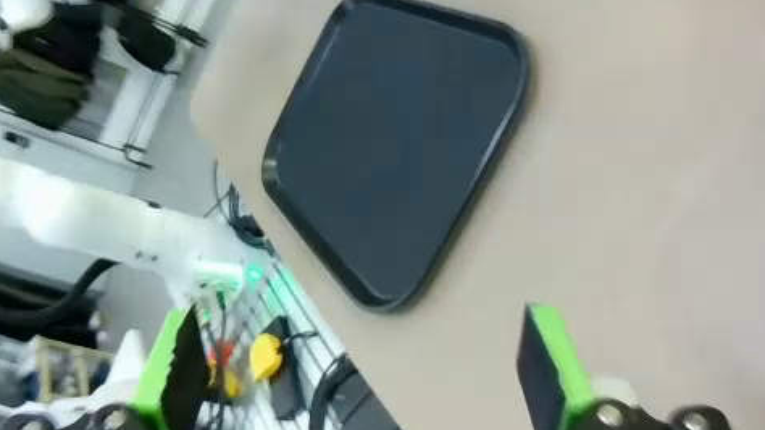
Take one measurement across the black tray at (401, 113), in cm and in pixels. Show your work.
Real span ≈ 26.1 cm
Edge pixels: (322, 261), (453, 12)
Apparent span = √((453 − 322)² + (261 − 12)²) = 281 px
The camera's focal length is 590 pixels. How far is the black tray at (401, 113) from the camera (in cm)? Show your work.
Depth = focal length × real span / apparent span = 590 × 26.1 / 281 = 54.8 cm
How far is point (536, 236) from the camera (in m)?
0.384
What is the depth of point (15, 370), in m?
3.028
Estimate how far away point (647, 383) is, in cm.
28.5
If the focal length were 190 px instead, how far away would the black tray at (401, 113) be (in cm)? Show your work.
Depth = focal length × real span / apparent span = 190 × 26.1 / 281 = 17.6 cm
